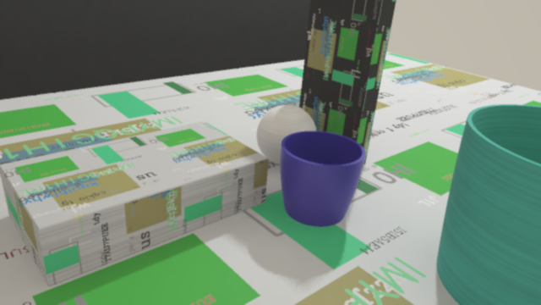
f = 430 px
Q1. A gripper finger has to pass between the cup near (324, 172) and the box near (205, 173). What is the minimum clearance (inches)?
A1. 0.4 inches

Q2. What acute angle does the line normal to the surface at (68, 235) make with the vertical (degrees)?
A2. 90 degrees

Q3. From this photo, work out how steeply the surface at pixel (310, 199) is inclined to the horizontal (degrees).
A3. 82 degrees

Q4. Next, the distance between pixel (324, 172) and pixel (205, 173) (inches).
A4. 3.2 inches

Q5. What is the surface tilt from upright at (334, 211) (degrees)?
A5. 11 degrees

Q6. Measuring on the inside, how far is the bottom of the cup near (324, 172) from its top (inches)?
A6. 2.0 inches

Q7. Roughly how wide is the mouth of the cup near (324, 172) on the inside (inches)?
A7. 2.3 inches

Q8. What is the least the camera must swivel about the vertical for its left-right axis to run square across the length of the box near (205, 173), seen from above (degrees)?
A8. 47 degrees

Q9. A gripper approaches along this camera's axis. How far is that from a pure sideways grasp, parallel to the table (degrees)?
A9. 25 degrees

